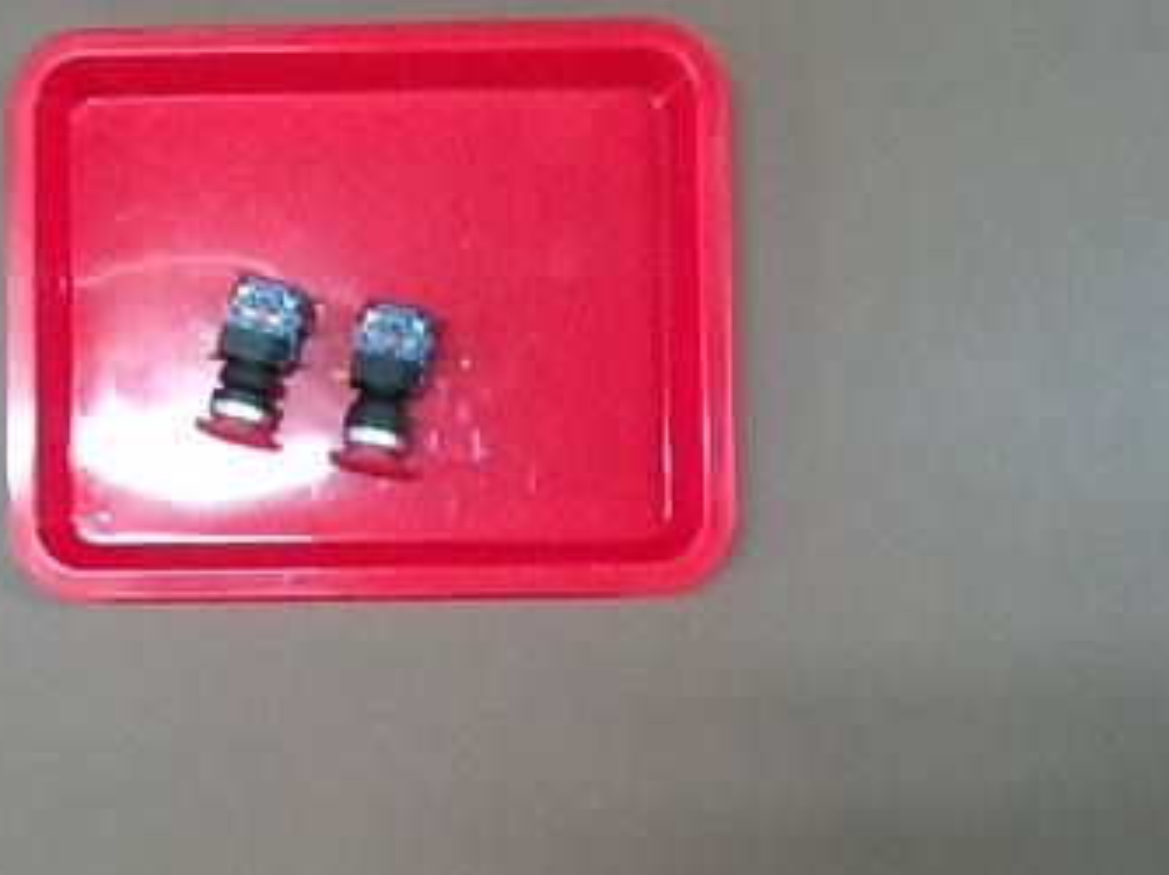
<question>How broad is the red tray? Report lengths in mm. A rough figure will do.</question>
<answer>About 330 mm</answer>
